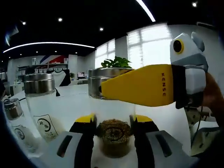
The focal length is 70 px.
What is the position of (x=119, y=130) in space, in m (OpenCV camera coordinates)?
(0.007, 0.055, 0.072)

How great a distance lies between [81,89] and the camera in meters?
0.66

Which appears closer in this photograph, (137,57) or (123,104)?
(123,104)

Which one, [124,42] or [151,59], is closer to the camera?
[151,59]

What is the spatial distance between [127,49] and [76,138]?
289.4 cm

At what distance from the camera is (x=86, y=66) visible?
5.09 meters

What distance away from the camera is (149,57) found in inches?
81.04

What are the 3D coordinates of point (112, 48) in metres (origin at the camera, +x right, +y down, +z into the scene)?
(-0.096, -1.644, 3.179)

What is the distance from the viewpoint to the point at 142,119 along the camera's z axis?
0.282 feet

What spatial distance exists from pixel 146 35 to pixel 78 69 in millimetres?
4692

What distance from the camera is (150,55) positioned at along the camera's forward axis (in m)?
2.02

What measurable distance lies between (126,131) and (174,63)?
0.14 meters

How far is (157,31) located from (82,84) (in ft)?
8.64

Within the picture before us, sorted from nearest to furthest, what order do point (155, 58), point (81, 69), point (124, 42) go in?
1. point (155, 58)
2. point (124, 42)
3. point (81, 69)

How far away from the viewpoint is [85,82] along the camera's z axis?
3460 millimetres

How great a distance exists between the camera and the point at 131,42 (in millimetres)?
2445

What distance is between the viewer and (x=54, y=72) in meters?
0.89
